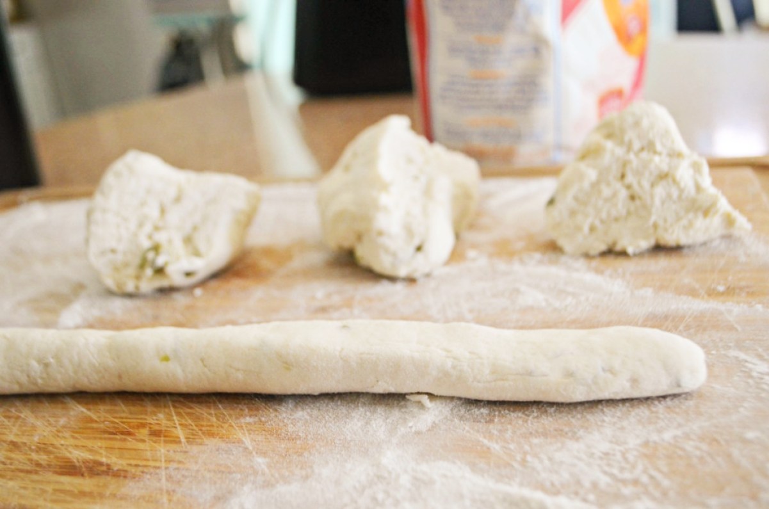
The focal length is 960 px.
Prompt: Does the gap between the lens and the lump of dough near (638, 189) exceed 30 centimeters? True or false?
Response: true

Prompt: Does the gap between the lens and the point at (461, 207) exceed 60 centimeters? True or false?
Response: false

Prompt: Does the gap between the lens and the point at (455, 191) exceed 20 centimeters? True or false?
Response: true

